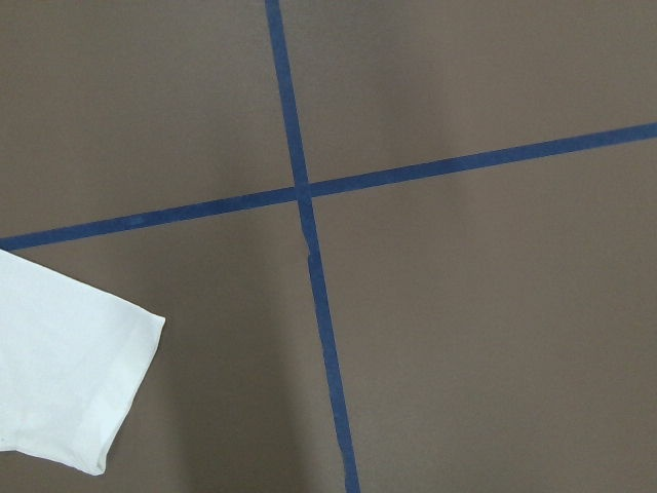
Input: How far from the camera would you say the point at x=369, y=415 is?
Output: 33.2 cm
Input: Estimate how far from the lens the point at x=267, y=304 is.
Output: 33.3 cm
Input: How far do you reckon the point at x=518, y=351 is from the point at x=143, y=70?
Output: 32.7 cm
Input: What's the range from the camera to the point at x=613, y=219?
Output: 32.4 cm
